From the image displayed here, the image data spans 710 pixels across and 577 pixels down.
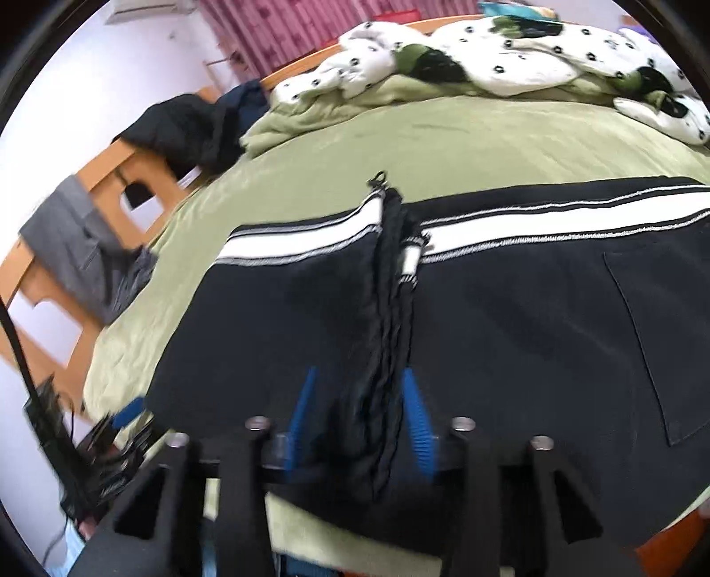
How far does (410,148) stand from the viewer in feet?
1.22

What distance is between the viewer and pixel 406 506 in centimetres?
11.2

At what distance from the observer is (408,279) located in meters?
0.20

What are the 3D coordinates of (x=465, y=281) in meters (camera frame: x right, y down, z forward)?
(0.074, -0.015, 0.183)

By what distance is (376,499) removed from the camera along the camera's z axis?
120 mm

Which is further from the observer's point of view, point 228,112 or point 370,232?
point 228,112

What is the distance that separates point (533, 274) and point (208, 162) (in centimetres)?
102.7

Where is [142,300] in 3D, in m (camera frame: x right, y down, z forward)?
(-0.461, -0.005, 0.446)

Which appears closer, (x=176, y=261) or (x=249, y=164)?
(x=176, y=261)

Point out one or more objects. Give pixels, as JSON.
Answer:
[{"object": "pants", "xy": [386, 337]}]

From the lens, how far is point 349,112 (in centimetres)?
63.5

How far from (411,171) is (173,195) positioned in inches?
34.79

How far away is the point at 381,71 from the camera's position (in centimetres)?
52.6

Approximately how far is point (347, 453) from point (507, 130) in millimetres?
469

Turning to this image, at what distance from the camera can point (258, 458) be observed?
0.06 meters

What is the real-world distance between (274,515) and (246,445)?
0.404 ft

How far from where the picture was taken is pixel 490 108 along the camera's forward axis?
15.89 inches

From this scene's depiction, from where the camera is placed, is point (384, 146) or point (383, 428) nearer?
point (383, 428)
